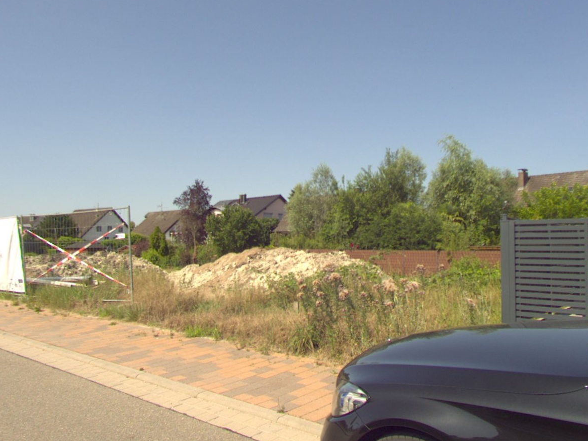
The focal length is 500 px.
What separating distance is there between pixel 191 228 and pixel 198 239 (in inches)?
114

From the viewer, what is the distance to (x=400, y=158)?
46.0 m

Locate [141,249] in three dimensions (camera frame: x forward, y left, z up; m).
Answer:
(57.70, 17.65, -3.23)

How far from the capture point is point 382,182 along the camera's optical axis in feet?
133

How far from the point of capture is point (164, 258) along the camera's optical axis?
55016 mm

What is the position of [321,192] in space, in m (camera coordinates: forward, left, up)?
(44.10, -2.43, 2.37)

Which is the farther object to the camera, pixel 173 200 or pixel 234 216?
pixel 173 200

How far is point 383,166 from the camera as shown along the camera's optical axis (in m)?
42.0

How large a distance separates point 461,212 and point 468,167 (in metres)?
3.42

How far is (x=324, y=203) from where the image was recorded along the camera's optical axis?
4353 cm

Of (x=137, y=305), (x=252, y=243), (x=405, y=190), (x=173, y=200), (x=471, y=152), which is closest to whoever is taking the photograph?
(x=137, y=305)

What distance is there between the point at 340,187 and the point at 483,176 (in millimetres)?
12320

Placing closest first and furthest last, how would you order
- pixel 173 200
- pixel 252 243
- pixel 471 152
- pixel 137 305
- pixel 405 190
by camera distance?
1. pixel 137 305
2. pixel 471 152
3. pixel 405 190
4. pixel 252 243
5. pixel 173 200

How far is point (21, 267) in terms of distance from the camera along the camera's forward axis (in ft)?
36.9

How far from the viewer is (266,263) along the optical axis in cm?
3494

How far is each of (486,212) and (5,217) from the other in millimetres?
32714

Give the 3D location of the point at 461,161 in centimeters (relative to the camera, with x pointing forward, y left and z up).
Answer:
(3740, -1234, 425)

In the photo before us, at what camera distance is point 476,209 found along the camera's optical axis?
36.8 metres

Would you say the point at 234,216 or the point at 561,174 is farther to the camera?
the point at 561,174

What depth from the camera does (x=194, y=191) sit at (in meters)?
52.7

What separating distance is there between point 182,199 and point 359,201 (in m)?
22.1

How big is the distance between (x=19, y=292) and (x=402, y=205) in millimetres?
32143

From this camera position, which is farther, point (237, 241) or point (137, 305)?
point (237, 241)
